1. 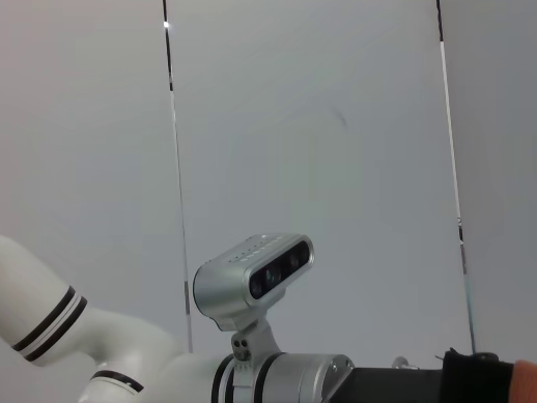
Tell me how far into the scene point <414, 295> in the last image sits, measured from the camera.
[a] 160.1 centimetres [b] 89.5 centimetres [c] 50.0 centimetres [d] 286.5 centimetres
b
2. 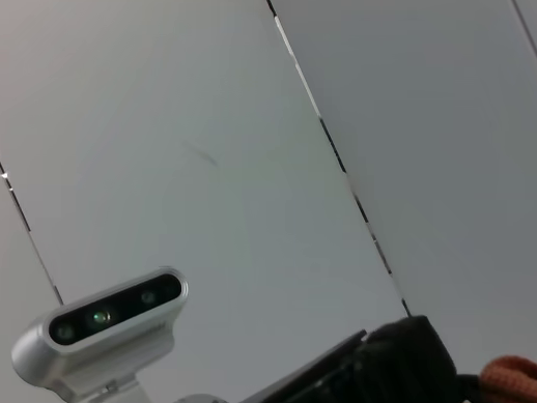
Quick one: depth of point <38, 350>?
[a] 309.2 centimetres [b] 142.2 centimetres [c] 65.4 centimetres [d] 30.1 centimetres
d
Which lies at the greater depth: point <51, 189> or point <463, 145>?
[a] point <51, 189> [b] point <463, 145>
a
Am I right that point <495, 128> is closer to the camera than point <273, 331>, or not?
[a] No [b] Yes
b
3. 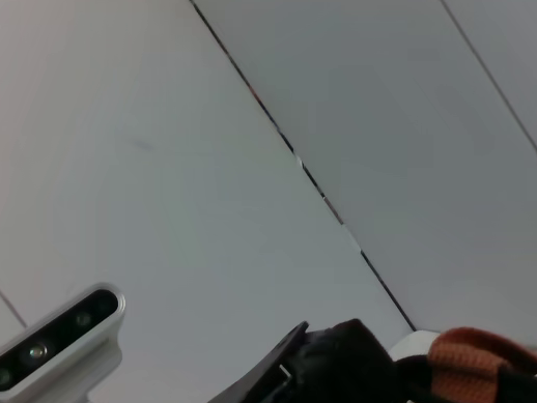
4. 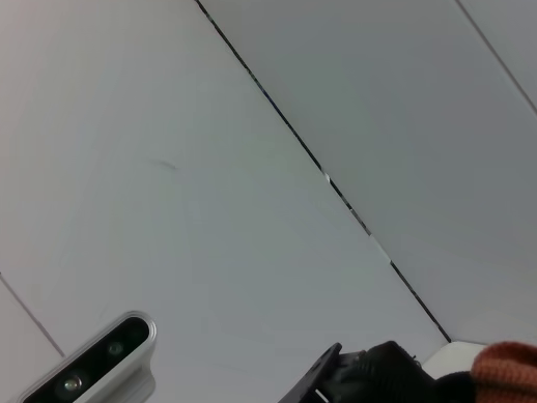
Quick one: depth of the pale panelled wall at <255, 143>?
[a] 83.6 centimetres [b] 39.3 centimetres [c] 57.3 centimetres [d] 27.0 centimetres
a
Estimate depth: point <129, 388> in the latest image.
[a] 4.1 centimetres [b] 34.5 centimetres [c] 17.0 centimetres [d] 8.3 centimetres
b
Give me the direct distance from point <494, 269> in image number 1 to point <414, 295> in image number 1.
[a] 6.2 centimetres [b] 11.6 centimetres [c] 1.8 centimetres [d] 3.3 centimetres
b
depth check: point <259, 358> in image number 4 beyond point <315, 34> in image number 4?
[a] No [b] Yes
b
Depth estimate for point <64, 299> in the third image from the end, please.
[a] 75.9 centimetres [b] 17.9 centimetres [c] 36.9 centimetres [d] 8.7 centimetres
a
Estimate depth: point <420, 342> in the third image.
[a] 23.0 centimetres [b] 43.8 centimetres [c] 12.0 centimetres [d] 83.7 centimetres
d
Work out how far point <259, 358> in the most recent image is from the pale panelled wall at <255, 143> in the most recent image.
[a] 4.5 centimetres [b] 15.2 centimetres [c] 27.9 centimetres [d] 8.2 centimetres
c
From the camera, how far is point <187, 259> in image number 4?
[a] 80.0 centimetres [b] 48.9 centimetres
a
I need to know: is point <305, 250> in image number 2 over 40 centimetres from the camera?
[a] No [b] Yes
b
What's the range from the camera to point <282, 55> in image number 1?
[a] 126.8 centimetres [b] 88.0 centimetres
b
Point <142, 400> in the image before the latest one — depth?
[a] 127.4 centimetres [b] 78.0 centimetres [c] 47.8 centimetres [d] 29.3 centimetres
b
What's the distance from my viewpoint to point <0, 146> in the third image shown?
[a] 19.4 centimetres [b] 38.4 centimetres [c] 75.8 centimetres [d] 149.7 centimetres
c
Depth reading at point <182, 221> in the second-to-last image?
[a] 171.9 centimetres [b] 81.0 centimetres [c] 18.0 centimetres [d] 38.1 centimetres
b
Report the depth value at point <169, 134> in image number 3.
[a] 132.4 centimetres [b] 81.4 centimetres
b
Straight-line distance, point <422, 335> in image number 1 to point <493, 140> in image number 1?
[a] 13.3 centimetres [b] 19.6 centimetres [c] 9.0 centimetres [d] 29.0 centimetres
d
